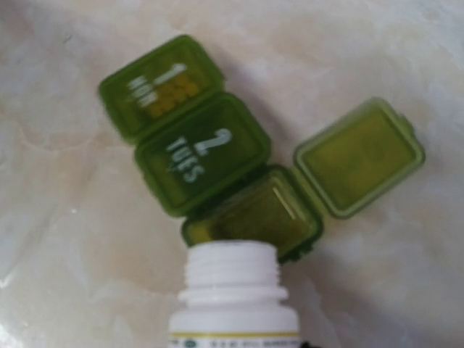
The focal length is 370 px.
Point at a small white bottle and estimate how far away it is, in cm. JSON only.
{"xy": [233, 296], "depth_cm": 8.4}
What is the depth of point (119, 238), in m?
0.134
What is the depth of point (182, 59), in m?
0.129
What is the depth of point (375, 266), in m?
0.132
